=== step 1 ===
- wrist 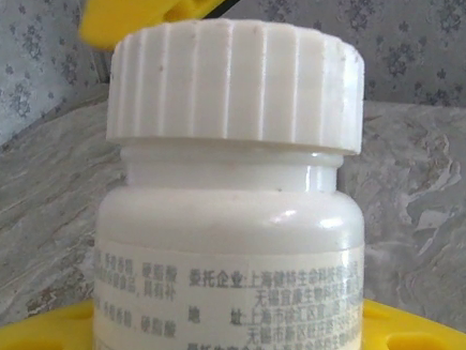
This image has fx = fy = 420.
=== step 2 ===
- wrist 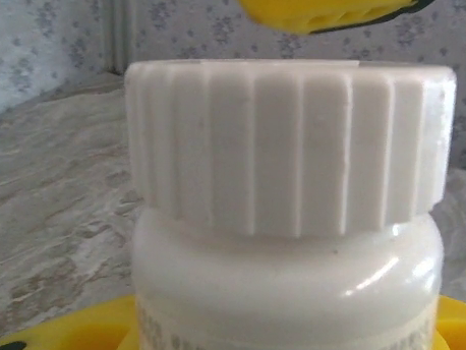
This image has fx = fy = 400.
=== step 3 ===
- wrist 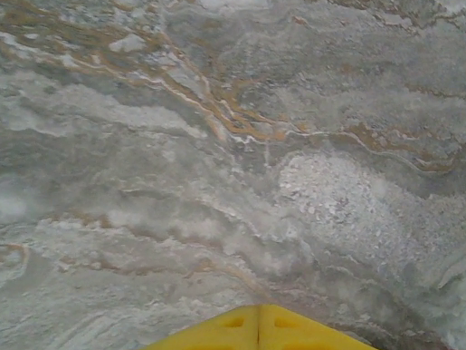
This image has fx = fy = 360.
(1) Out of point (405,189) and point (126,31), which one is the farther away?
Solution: point (405,189)
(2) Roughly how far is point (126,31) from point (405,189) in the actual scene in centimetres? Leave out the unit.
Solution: 18.0
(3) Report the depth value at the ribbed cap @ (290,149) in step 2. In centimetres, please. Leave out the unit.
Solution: 3.7
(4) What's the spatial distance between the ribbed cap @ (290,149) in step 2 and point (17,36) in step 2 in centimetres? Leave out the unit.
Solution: 60.8
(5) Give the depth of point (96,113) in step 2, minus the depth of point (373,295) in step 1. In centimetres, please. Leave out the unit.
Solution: 25.8
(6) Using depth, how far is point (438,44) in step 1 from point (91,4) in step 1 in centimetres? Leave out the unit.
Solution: 55.3
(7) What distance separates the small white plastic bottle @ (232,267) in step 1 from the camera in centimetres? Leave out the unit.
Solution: 5.0
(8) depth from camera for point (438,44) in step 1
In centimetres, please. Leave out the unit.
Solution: 57.1
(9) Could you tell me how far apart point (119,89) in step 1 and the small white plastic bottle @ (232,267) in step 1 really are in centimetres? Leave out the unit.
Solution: 3.0
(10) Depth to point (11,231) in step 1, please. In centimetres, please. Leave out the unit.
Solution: 40.0
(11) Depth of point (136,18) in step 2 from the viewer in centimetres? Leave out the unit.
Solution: 70.3
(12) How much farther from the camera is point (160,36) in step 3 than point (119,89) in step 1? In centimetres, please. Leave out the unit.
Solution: 12.5
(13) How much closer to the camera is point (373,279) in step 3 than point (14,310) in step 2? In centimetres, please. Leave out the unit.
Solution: 11.7
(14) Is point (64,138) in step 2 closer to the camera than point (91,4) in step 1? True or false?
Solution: False
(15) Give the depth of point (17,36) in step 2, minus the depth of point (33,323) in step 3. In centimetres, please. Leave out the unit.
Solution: 38.9
